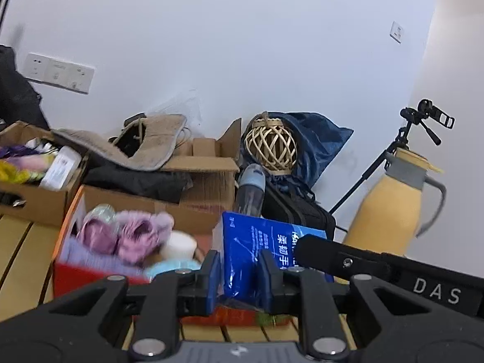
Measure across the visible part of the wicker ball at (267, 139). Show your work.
Real size: about 20.1 cm
Edge pixels: (250, 124), (294, 163)
Size in pixels = sqrt((294 - 250)^2 + (163 - 124)^2) = 59 px
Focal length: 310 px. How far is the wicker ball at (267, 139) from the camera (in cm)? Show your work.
Distance = focal length * real size / size in pixels = 310 * 20.1 / 59 = 105.6 cm
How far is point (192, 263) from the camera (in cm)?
41.8
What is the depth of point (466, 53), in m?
1.82
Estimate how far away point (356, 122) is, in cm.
128.1
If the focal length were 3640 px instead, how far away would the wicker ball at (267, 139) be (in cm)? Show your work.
Distance = focal length * real size / size in pixels = 3640 * 20.1 / 59 = 1240.1 cm
